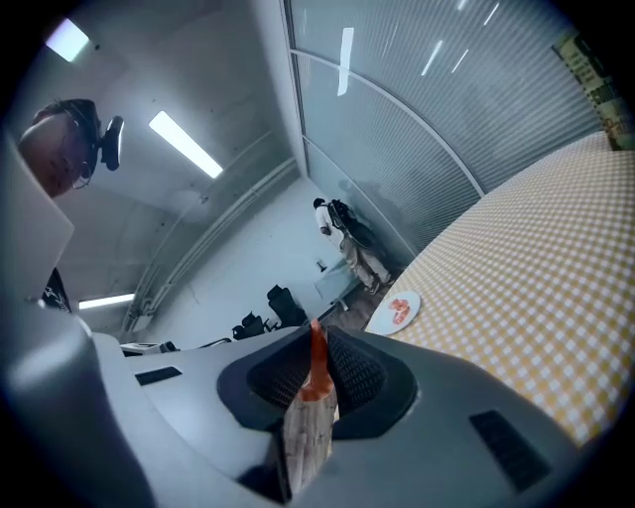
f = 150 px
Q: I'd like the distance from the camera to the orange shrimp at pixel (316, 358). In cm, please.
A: 9.6
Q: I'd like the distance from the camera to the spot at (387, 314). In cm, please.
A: 38.4
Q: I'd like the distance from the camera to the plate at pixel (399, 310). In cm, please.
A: 35.7
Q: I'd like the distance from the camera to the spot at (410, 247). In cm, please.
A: 161.5
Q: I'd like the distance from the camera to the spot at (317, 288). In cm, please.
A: 238.3
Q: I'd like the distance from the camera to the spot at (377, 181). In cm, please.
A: 130.4
